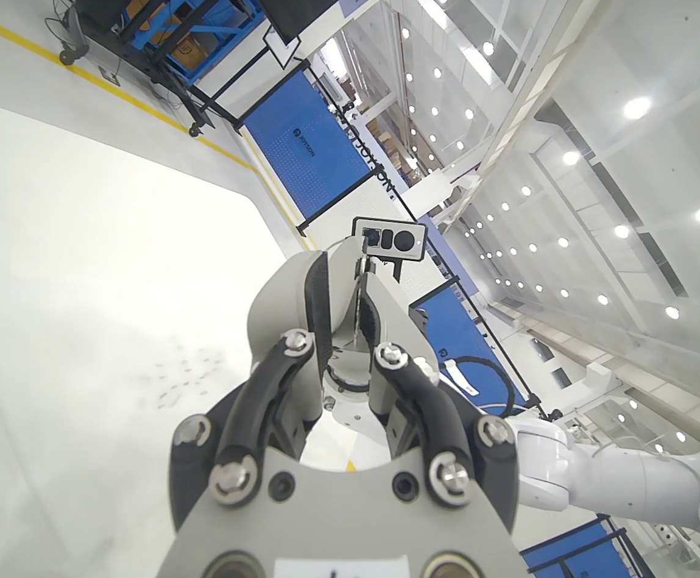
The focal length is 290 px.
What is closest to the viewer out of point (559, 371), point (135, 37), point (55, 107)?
point (55, 107)

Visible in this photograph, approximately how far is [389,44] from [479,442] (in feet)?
24.04

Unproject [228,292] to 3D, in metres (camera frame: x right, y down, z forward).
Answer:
(-0.188, 0.005, 0.449)

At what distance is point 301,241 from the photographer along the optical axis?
10.729 ft

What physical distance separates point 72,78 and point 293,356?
7.166 ft

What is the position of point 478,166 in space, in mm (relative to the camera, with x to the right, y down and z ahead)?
(2446, -2335, 5441)

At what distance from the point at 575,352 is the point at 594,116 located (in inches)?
168.56

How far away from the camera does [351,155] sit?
3.10 meters

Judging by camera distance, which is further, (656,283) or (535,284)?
(535,284)

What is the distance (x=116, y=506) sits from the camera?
0.646ft

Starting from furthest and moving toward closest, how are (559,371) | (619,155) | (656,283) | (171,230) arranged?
(559,371)
(656,283)
(619,155)
(171,230)

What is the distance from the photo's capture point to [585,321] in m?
5.73

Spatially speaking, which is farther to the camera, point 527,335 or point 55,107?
point 527,335

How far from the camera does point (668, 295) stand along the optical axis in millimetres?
3700

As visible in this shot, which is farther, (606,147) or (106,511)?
(606,147)

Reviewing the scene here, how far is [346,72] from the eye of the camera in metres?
6.18

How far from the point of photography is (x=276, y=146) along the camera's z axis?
3284 mm

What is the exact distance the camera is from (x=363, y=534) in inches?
2.12

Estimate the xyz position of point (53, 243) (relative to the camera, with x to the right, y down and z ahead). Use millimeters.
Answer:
(-269, -41, 247)

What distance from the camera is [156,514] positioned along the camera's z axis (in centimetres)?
21.7

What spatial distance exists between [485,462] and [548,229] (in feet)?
20.65

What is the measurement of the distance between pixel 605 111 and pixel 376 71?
465.3cm

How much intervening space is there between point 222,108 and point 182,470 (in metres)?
3.82
